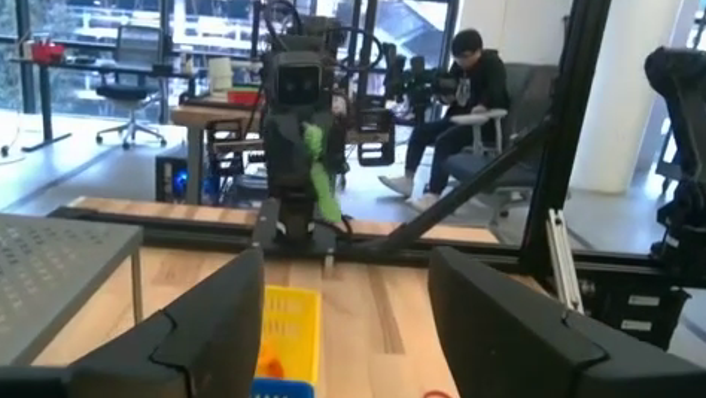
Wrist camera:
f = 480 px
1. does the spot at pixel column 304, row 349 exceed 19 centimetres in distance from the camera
Yes
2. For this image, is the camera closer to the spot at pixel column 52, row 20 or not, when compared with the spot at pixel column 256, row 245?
No
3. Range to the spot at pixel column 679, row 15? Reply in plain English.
It's roughly 381.9 centimetres from the lens.
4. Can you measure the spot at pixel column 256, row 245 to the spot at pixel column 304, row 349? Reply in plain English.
About 26.1 centimetres apart.
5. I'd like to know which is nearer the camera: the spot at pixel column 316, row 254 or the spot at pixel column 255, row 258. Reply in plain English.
the spot at pixel column 255, row 258
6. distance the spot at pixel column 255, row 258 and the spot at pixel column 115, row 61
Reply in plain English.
Around 455.1 centimetres.
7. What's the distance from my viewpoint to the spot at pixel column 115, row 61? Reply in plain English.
397.8 centimetres.
